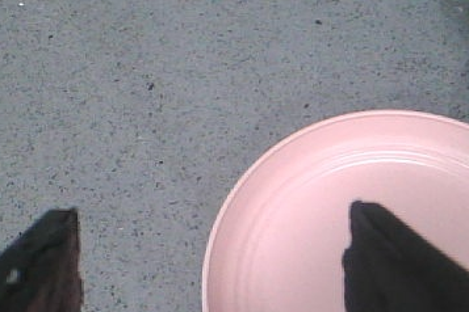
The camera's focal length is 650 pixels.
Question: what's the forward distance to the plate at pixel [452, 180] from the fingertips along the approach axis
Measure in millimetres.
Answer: 224mm

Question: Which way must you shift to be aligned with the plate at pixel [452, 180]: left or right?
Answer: right

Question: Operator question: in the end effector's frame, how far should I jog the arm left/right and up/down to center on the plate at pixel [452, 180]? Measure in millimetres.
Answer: right by 140mm and down by 98mm

